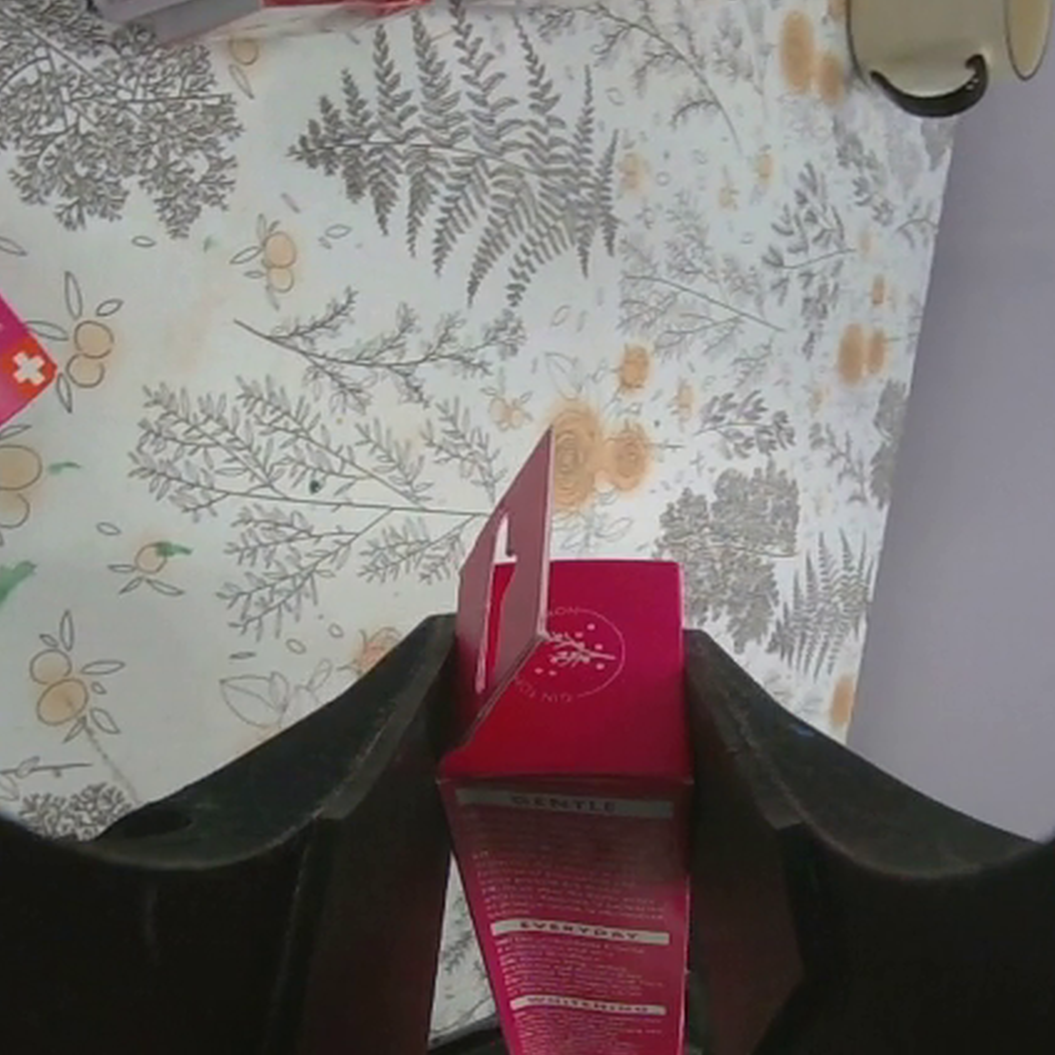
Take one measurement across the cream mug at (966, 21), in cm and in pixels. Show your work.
True size ≈ 11.4 cm
Edge pixels: (849, 21), (1048, 21)
Apparent size = 1048 − 849 = 199 px
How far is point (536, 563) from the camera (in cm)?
12.2
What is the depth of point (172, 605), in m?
0.267
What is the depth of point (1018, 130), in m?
0.714
